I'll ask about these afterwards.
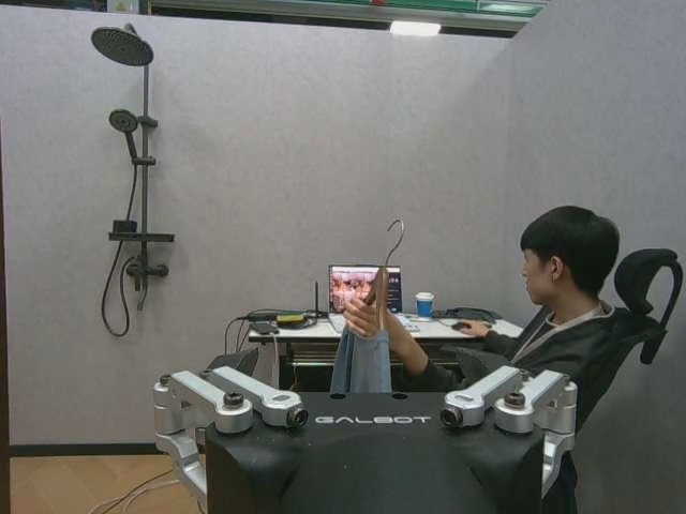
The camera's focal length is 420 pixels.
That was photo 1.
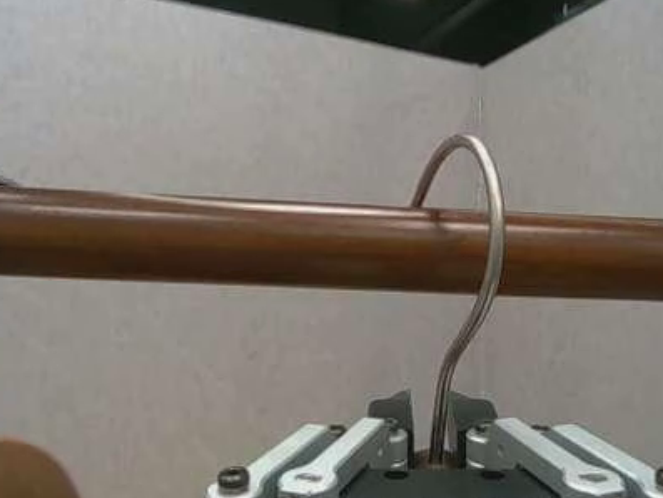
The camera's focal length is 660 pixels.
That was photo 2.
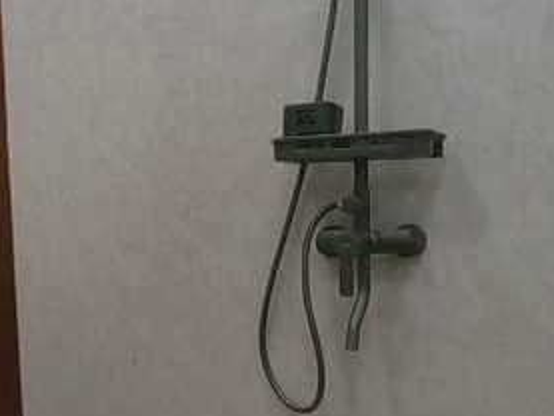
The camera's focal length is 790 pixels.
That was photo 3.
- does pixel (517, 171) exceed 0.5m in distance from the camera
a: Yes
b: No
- a: Yes
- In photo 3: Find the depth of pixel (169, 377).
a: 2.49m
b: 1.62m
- b: 1.62m
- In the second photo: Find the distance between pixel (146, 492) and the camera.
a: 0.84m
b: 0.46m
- a: 0.84m
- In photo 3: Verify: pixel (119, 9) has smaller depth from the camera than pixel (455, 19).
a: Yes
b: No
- b: No
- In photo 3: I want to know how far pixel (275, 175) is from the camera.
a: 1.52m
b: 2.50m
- a: 1.52m
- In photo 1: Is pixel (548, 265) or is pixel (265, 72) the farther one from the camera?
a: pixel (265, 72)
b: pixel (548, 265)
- a: pixel (265, 72)
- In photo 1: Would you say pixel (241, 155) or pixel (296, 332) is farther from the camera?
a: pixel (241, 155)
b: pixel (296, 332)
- a: pixel (241, 155)
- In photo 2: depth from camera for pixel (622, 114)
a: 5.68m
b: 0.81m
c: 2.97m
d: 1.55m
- b: 0.81m
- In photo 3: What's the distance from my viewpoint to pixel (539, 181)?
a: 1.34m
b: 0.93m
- a: 1.34m
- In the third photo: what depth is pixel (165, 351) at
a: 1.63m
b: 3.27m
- a: 1.63m
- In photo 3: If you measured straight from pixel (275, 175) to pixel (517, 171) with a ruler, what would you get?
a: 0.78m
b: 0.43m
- b: 0.43m
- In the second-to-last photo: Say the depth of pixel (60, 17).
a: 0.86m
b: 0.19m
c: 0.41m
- a: 0.86m
